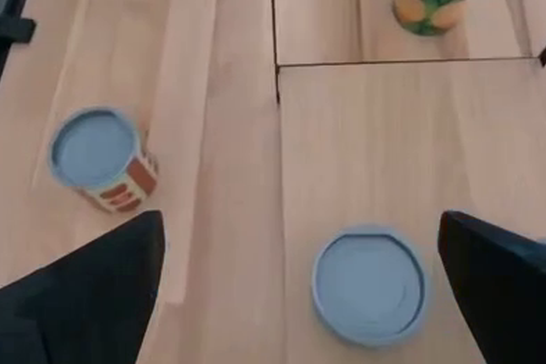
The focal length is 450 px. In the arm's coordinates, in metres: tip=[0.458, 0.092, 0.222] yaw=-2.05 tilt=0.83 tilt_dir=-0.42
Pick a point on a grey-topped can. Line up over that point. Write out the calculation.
Grey-topped can: pixel (370, 284)
Going straight down, the gripper lands at: (303, 318)
Gap right in the image ≈ 0.038 m
Gap up in the image ≈ 0.015 m
Image right, in the arm's axes = (cos(yaw), sin(yaw)) = (cos(-2.05), sin(-2.05)) = (-0.461, -0.887)
Image up, in the arm's axes = (-sin(yaw), cos(yaw)) = (0.887, -0.461)
Move = gap right × image right + gap up × image up = 0.038 × (-0.461, -0.887) + 0.015 × (0.887, -0.461) = (-0.004, -0.041) m
New position = tip + move = (0.458, 0.092) + (-0.004, -0.041) = (0.454, 0.051) m
Distance to move = √((-0.004)² + (-0.041)²) = 0.041 m
Lined up to begin with (within 0.02 m)? 0.041 ≥ 0.02, so no
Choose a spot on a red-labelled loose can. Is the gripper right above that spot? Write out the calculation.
Red-labelled loose can: pixel (99, 159)
Going straight down, the gripper lands at: (303, 318)
Gap right in the image ≈ -0.138 m
Gap up in the image ≈ 0.104 m
Image right, in the arm's axes = (cos(yaw), sin(yaw)) = (cos(-2.05), sin(-2.05)) = (-0.461, -0.887)
Image up, in the arm's axes = (-sin(yaw), cos(yaw)) = (0.887, -0.461)
Move = gap right × image right + gap up × image up = -0.138 × (-0.461, -0.887) + 0.104 × (0.887, -0.461) = (0.156, 0.074) m
New position = tip + move = (0.458, 0.092) + (0.156, 0.074) = (0.614, 0.166) m
Distance to move = √(0.156² + 0.074²) = 0.173 m
Lined up (within 0.02 m)? 0.173 ≥ 0.02, so no
